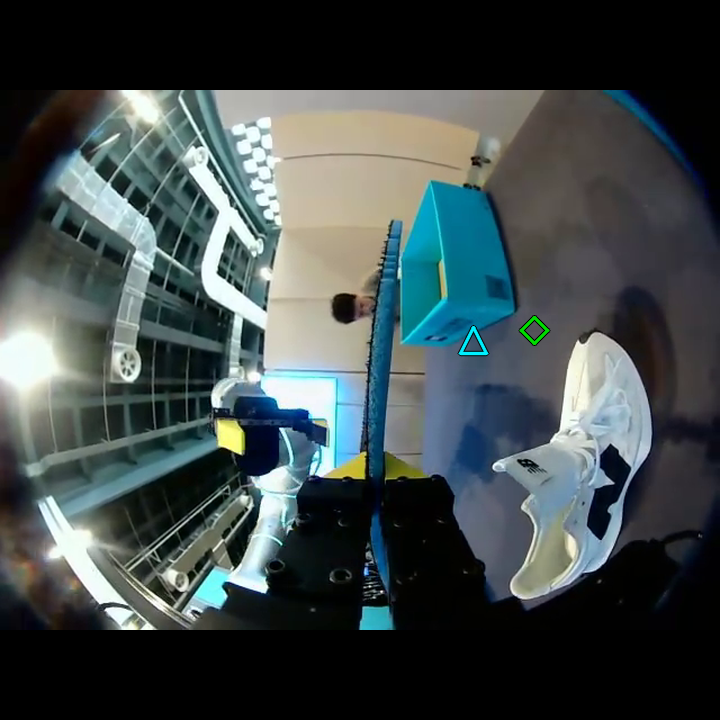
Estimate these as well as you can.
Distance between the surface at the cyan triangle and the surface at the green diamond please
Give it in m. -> 0.22 metres.
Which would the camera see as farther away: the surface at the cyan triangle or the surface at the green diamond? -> The surface at the cyan triangle.
